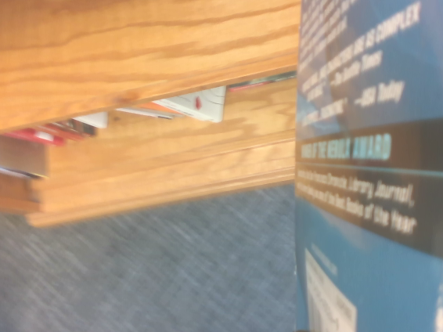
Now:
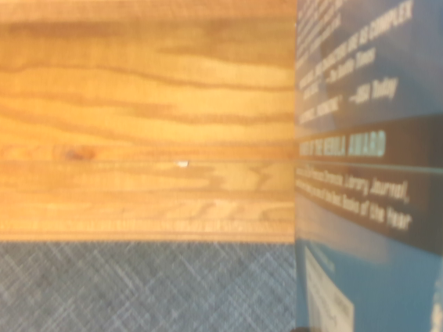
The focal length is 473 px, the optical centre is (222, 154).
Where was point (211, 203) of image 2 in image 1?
[248, 149]
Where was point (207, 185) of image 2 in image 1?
[241, 135]
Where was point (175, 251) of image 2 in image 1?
[225, 204]
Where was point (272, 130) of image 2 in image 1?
[283, 44]
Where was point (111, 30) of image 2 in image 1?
out of view
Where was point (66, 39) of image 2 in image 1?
[98, 8]
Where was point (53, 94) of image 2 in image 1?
[96, 54]
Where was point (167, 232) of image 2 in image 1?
[213, 183]
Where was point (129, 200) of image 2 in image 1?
[175, 161]
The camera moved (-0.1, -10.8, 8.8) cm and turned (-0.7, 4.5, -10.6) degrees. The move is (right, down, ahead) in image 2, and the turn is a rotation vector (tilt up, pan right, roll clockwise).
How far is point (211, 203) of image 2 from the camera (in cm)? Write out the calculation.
In image 1: (248, 149)
Lens distortion: small
With the camera's turn undone = (248, 149) rotated by (0.7, -4.5, 10.6) degrees = (212, 145)
Shift in y = 145 - 203 = -58 px
Pixels from centre = 145 - 154 = -9 px
Depth = (focal length × move down - pixels from centre × move ahead) / shift = (473 × (-10.8) - (-9) × 8.8) / (-58) = (-5108.4 - (-79.2)) / (-58) = -5029.2 / (-58) = 86.7 cm
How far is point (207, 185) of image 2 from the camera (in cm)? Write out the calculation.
In image 1: (241, 135)
Lens distortion: small
With the camera's turn undone = (241, 135) rotated by (0.7, -4.5, 10.6) degrees = (208, 130)
Shift in y = 130 - 185 = -55 px
Pixels from centre = 130 - 154 = -24 px
Depth = (focal length × move down - pixels from centre × move ahead) / shift = (473 × (-10.8) - (-24) × 8.8) / (-55) = (-5108.4 - (-211.2)) / (-55) = -4897.2 / (-55) = 89.0 cm
